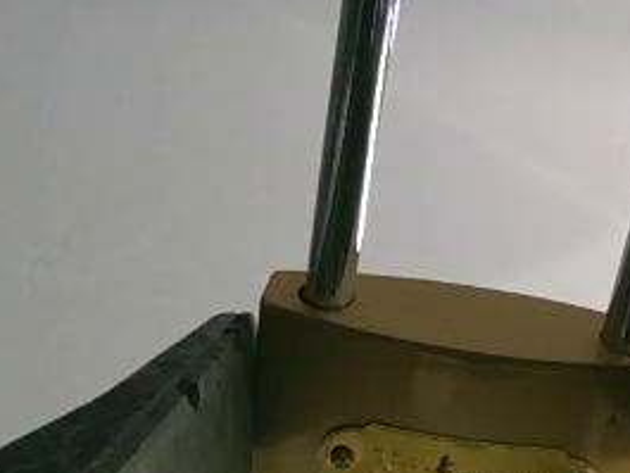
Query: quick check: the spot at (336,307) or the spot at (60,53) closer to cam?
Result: spot at (336,307)
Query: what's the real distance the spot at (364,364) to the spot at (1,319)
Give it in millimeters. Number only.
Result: 729
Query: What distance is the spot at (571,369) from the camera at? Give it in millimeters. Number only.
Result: 128
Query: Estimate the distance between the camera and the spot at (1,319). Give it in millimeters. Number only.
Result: 818
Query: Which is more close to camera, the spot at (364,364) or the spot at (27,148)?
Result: spot at (364,364)
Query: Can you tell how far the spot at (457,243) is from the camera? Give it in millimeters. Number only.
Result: 859
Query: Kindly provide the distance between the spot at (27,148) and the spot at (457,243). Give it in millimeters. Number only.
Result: 344
